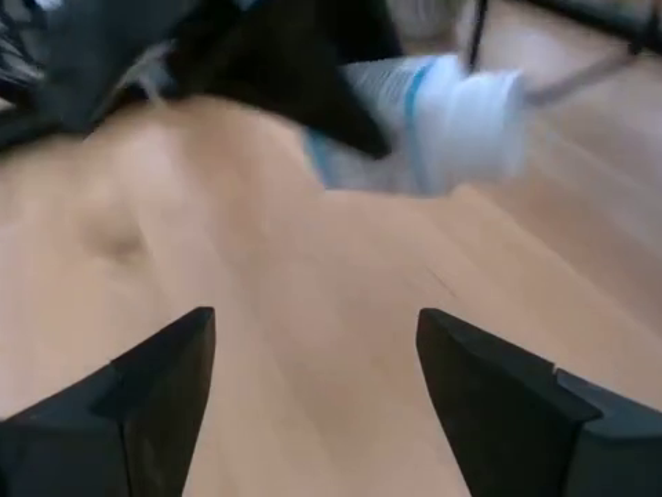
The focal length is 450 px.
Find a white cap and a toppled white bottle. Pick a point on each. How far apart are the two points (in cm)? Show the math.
White cap: at (482, 130), depth ~ 15.0 cm
Toppled white bottle: at (448, 112), depth ~ 15.3 cm
Difference across the image ~ 1.2 cm
Depth difference = 15.3 - 15.0 = 0.3 cm
Total distance = sqrt(difference across the image**2 + depth difference**2) = sqrt(1.2**2 + 0.3**2) = 1.2 cm
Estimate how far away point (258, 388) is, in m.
0.26
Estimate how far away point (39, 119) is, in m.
0.45
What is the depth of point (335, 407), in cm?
24.2
